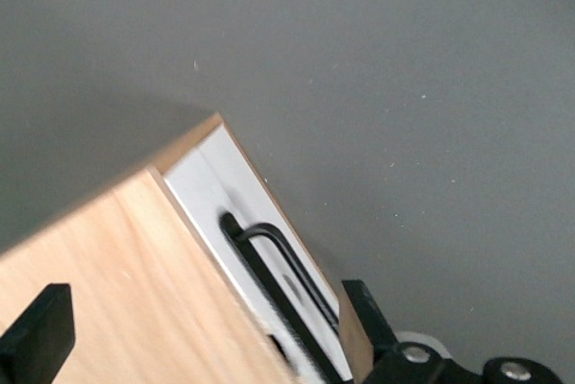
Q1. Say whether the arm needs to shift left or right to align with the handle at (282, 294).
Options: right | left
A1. right

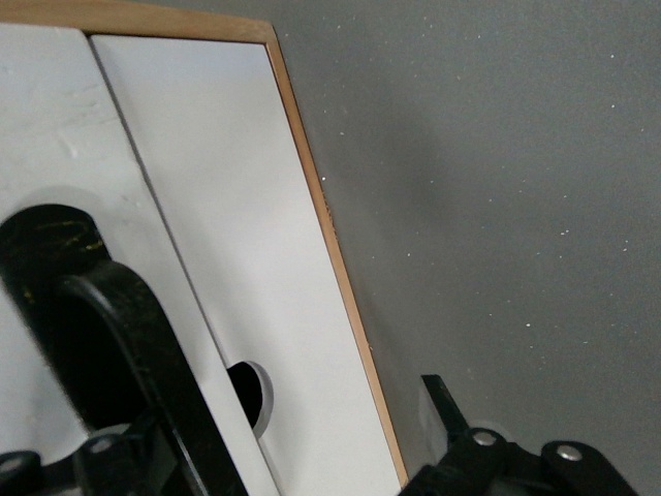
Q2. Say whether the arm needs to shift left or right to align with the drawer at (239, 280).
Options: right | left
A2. left

